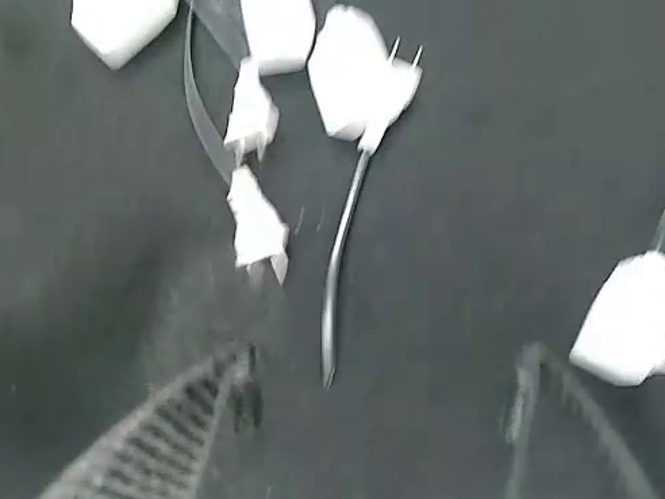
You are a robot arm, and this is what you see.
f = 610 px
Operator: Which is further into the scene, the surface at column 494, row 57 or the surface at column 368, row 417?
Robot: surface at column 494, row 57
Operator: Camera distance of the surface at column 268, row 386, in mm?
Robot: 292
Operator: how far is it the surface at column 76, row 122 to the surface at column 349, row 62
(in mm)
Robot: 141
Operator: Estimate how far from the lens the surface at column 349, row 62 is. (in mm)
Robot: 301
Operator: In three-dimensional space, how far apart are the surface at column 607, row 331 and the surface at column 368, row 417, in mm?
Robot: 117
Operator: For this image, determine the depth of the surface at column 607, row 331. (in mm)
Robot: 287
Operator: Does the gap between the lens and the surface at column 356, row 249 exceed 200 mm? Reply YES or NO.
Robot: YES
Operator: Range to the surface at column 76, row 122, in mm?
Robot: 310
